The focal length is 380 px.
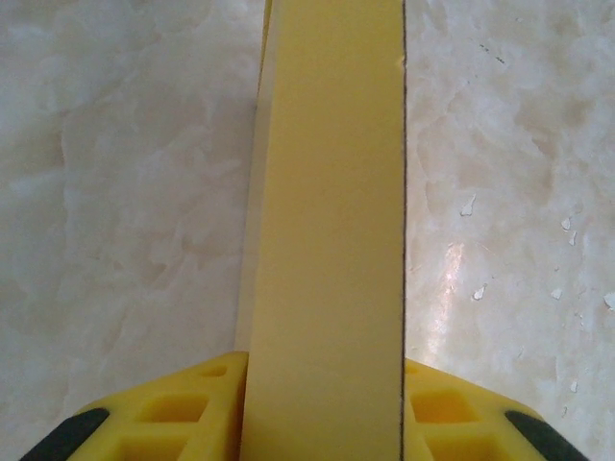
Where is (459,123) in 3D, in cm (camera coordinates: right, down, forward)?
(10.3, -7.2, 24.4)

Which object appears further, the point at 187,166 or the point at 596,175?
the point at 596,175

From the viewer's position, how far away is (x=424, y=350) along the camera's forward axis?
0.21m

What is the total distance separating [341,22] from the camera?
0.248 ft

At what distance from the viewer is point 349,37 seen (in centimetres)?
7.5

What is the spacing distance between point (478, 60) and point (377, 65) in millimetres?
229

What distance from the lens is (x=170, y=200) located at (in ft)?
0.66

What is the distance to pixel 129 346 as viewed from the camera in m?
0.18

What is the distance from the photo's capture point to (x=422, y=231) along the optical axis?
0.739ft

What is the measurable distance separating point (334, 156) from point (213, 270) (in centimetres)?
14.1

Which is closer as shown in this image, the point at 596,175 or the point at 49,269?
the point at 49,269

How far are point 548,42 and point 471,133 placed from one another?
0.342 feet

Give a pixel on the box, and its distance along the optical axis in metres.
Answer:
(327, 221), 0.070 metres

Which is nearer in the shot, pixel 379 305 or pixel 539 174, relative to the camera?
pixel 379 305

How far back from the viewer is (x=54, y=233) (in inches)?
7.38

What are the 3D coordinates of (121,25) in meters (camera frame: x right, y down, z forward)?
(-0.103, -0.119, 0.214)

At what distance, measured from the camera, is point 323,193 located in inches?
2.80

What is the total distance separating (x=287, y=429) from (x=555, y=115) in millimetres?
291
